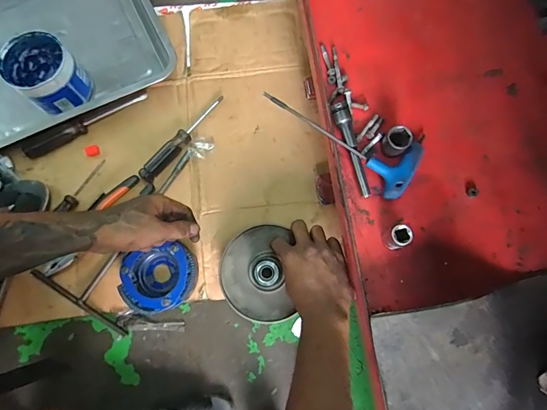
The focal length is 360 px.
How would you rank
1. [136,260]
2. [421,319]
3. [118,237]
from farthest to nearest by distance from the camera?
[136,260] > [118,237] > [421,319]

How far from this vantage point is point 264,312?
1.734 ft

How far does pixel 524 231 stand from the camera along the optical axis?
431 millimetres

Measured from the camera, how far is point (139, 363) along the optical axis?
1.791 feet

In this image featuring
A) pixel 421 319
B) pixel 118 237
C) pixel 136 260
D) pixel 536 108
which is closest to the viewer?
pixel 421 319

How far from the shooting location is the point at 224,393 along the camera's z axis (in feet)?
1.720

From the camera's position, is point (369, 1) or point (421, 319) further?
point (369, 1)

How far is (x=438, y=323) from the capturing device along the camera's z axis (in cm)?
36.5

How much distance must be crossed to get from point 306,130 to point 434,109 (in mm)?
206

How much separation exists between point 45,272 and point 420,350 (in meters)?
0.537

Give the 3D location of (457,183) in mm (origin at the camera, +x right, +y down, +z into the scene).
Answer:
(228, -26, 444)

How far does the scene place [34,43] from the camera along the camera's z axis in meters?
0.567

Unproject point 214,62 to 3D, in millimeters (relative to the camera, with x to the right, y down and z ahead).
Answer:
(-105, -252, 635)

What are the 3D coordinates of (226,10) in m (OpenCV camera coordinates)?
(-0.087, -0.361, 0.666)

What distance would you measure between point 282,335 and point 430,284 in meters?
0.238

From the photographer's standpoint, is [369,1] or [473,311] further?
[369,1]

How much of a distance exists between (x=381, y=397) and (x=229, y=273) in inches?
10.33

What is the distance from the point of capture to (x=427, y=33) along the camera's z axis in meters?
0.490

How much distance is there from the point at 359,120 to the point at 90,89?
0.467m

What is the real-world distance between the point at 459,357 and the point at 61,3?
2.752 feet

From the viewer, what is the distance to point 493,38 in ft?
1.567

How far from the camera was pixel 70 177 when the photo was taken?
23.66 inches

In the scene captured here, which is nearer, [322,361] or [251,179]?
[322,361]
